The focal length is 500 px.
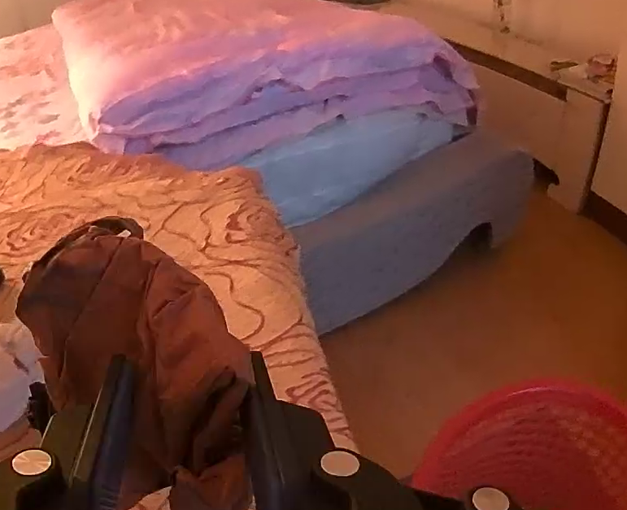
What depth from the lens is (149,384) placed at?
106 mm

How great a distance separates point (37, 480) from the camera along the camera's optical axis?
0.210ft

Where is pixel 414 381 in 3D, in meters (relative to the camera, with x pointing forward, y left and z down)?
(1.010, -0.218, 0.256)

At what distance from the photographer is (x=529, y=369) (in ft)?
3.371

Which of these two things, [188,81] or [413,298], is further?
[413,298]

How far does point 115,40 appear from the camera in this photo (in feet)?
3.188

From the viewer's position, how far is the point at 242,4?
1.297 meters

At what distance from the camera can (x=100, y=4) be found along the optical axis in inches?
62.75

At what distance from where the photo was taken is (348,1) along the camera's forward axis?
2.270 metres

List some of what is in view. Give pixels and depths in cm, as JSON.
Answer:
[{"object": "crumpled brown bag", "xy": [143, 315], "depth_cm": 11.1}, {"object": "red basket", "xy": [566, 495], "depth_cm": 32.8}]

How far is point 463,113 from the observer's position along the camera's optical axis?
3.882ft

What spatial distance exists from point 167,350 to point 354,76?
3.071 feet

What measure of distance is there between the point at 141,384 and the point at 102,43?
1092 mm

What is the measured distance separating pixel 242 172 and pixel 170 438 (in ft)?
1.276

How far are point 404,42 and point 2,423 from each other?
102.3 centimetres

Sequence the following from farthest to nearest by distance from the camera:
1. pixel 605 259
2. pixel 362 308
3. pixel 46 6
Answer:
1. pixel 46 6
2. pixel 605 259
3. pixel 362 308

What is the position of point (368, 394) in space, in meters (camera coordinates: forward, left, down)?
(0.985, -0.120, 0.278)

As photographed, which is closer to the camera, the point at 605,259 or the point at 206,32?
the point at 206,32
